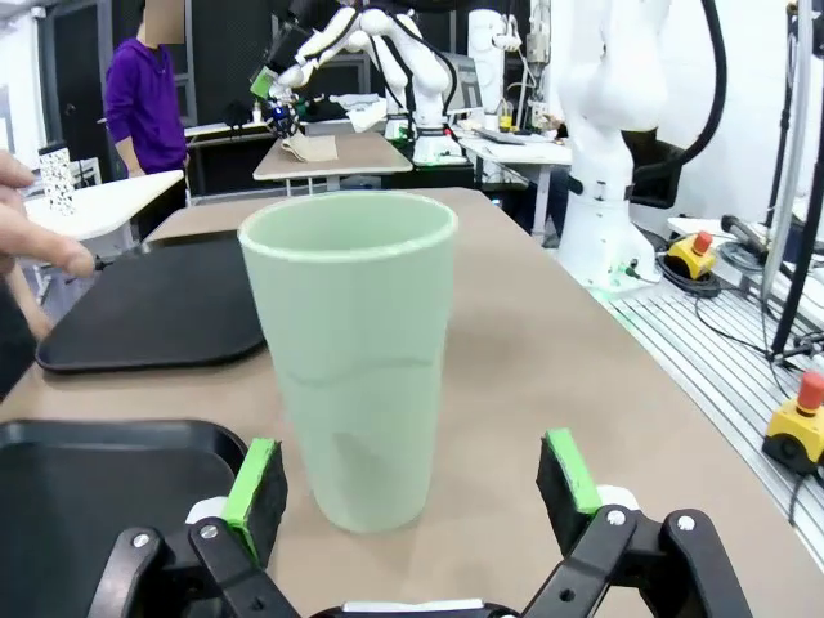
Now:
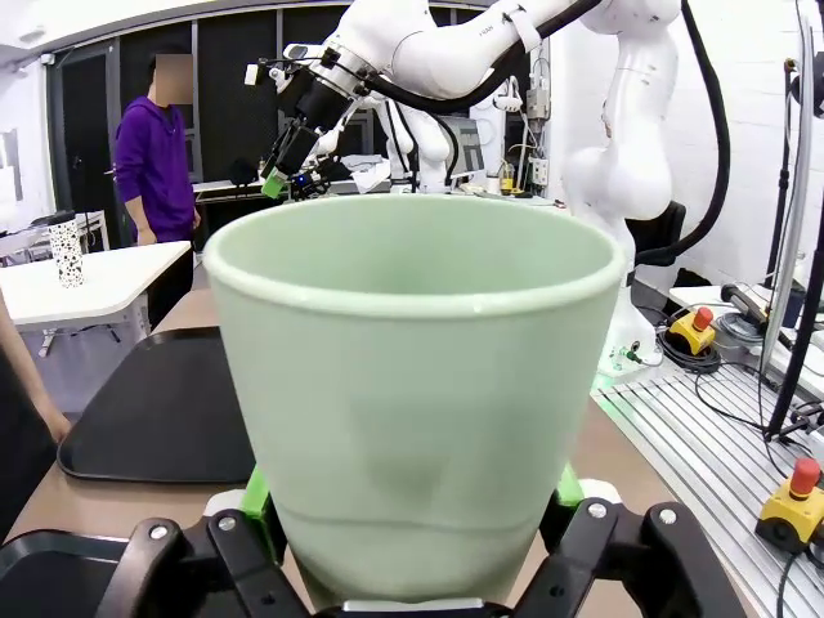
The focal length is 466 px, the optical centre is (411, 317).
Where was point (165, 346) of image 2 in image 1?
[153, 254]
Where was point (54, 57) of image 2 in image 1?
[45, 10]
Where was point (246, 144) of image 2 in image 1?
[241, 87]
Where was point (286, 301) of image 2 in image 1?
moved
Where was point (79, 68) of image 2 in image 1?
[70, 19]
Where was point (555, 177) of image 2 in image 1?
[554, 118]
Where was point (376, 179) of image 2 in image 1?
[373, 118]
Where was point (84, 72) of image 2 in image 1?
[75, 23]
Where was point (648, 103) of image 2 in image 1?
[646, 20]
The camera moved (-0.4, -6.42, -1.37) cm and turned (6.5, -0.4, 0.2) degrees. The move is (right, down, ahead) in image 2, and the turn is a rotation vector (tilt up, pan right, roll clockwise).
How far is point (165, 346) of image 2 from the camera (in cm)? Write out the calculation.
Match in image 1: (153, 254)
Lens distortion: too large to triangulate
Depth ≈ 62.2 cm
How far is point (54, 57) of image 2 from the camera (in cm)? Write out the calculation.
Match in image 1: (45, 10)
Lens distortion: too large to triangulate
Depth ≈ 329.5 cm
